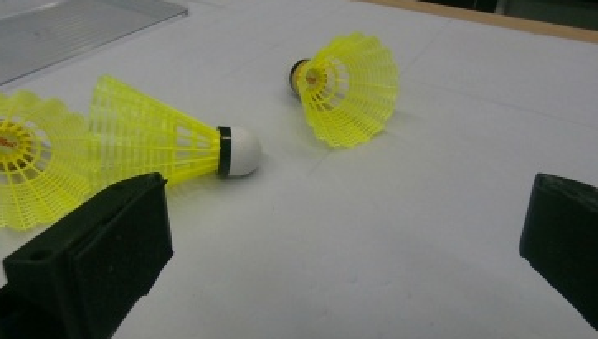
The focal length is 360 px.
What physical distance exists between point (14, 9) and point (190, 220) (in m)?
0.406

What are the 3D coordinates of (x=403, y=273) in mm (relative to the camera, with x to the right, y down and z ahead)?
(46, 46, 155)

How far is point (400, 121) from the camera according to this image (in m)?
0.239

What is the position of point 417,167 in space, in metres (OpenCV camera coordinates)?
(0.068, -0.001, 0.205)

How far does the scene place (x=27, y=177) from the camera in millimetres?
197

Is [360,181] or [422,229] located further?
[360,181]

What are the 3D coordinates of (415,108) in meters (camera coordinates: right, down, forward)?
(0.082, -0.043, 0.250)

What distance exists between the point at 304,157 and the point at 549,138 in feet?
0.516

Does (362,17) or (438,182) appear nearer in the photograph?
(438,182)

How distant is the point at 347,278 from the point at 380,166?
77mm

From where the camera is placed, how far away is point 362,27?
35.8 centimetres

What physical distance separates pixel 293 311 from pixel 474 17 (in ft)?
1.296

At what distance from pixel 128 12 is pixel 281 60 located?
19.8 centimetres

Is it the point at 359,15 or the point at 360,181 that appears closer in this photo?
the point at 360,181

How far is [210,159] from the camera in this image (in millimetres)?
187

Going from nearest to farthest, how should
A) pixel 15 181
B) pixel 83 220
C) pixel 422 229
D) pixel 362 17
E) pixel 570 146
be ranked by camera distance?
pixel 83 220, pixel 422 229, pixel 15 181, pixel 570 146, pixel 362 17

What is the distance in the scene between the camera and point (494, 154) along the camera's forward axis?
0.694 ft

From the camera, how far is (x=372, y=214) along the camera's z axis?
7.13 inches

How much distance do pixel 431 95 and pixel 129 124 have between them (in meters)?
0.202

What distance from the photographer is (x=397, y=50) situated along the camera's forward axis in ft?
1.044

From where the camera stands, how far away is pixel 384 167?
20.6cm

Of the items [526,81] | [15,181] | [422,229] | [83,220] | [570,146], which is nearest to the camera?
[83,220]

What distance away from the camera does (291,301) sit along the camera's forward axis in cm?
14.8
